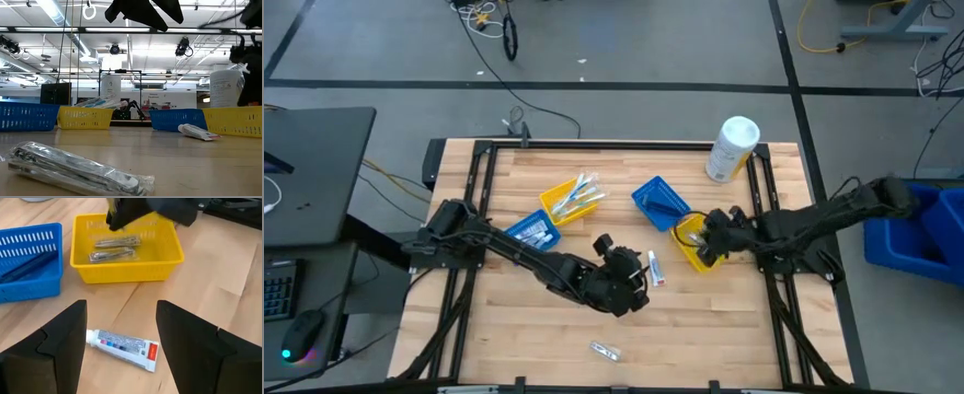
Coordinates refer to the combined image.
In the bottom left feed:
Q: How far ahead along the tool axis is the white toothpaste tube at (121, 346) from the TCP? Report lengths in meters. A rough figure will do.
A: 0.13
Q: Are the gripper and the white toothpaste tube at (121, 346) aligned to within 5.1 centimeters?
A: No.
